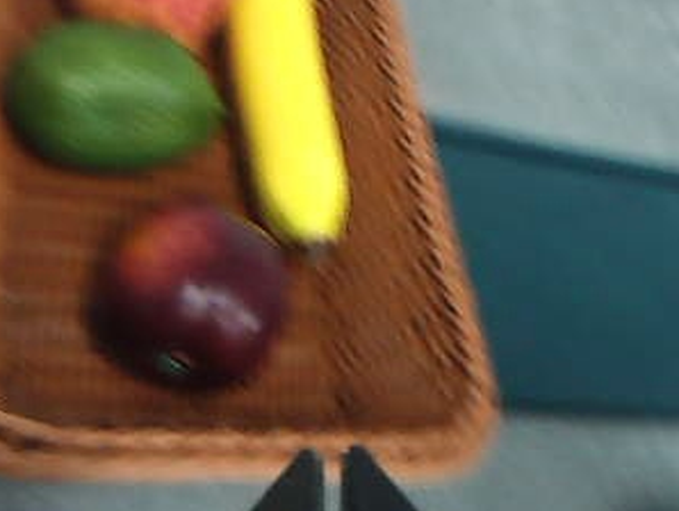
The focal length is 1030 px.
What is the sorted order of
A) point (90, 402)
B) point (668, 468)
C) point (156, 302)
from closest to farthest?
point (156, 302)
point (90, 402)
point (668, 468)

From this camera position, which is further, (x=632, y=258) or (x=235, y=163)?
(x=632, y=258)

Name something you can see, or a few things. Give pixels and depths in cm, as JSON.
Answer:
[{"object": "dark purple plum", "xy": [192, 290], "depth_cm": 33.7}, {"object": "brown wicker basket", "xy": [1, 277], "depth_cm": 36.0}, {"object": "green oval fruit", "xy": [115, 94], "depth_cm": 36.8}, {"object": "banana", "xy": [276, 60], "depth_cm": 42.2}, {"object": "flat dark tray", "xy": [625, 286], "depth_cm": 52.8}]

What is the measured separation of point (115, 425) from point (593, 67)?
1.312ft

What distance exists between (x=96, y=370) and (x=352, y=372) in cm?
9.8

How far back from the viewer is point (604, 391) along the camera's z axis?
47.9 centimetres

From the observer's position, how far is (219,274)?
1.124 ft

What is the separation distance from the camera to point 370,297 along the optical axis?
1.339 feet

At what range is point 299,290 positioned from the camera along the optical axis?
42.0 cm

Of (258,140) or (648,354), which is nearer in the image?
(258,140)

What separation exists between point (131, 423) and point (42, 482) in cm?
3.5

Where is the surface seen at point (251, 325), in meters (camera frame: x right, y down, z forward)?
(-0.029, 0.023, 0.346)

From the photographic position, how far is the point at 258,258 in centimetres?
35.4

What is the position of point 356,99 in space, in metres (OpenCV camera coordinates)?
(0.007, -0.068, 0.449)

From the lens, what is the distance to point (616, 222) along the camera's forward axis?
0.55 meters

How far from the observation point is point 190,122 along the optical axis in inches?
15.32

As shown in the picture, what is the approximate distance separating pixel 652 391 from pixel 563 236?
8.8cm

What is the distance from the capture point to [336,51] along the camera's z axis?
1.532 ft
